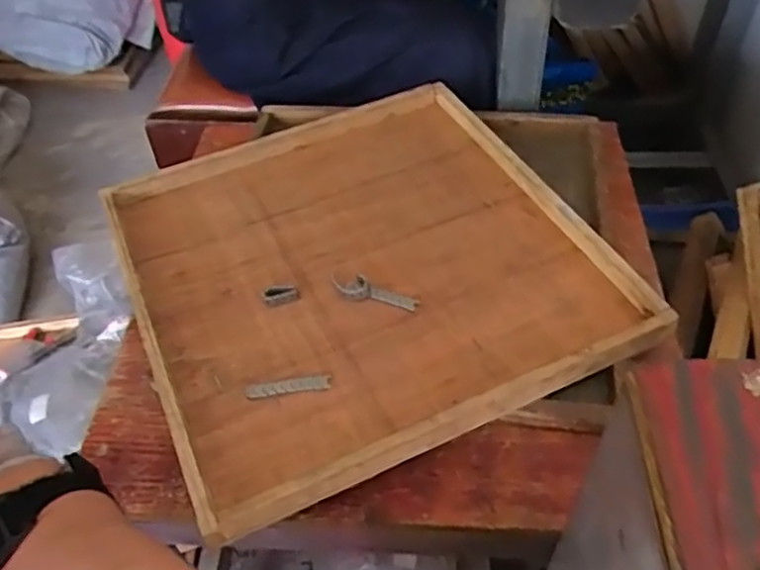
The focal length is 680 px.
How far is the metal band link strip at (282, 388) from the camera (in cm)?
53.8
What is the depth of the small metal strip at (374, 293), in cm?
59.6
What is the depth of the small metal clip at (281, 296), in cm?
60.9
